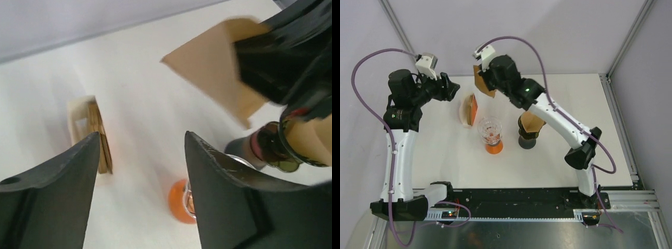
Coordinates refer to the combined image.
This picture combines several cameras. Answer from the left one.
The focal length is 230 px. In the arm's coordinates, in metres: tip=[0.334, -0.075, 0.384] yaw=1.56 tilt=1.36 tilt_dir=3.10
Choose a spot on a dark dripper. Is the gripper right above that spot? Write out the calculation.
Dark dripper: at (273, 149)
Going straight down, the gripper lands at: (125, 199)
Offset right in the image ≈ 0.261 m
Offset up in the image ≈ 0.072 m
Image right, in the arm's axes = (cos(yaw), sin(yaw)) = (cos(1.56), sin(1.56)) = (0.011, 1.000)
Image up, in the arm's axes = (-sin(yaw), cos(yaw)) = (-1.000, 0.011)
Move = offset right * image right + offset up * image up = 0.261 * (0.011, 1.000) + 0.072 * (-1.000, 0.011) = (-0.069, 0.262) m
Target = tip + move = (0.334, -0.075) + (-0.069, 0.262) = (0.265, 0.187) m
Distance to move = sqrt((-0.069)^2 + 0.262^2) = 0.271 m
Lined up (within 0.02 m)? 0.271 >= 0.02, so no
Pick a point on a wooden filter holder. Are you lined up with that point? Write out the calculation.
Wooden filter holder: at (94, 117)
Going straight down, the gripper lands at: (125, 199)
Offset right in the image ≈ -0.065 m
Offset up in the image ≈ 0.133 m
Image right, in the arm's axes = (cos(yaw), sin(yaw)) = (cos(1.56), sin(1.56)) = (0.011, 1.000)
Image up, in the arm's axes = (-sin(yaw), cos(yaw)) = (-1.000, 0.011)
Move = offset right * image right + offset up * image up = -0.065 * (0.011, 1.000) + 0.133 * (-1.000, 0.011) = (-0.134, -0.064) m
Target = tip + move = (0.334, -0.075) + (-0.134, -0.064) = (0.200, -0.139) m
Distance to move = sqrt((-0.134)^2 + (-0.064)^2) = 0.148 m
Lined up (within 0.02 m)? 0.148 >= 0.02, so no
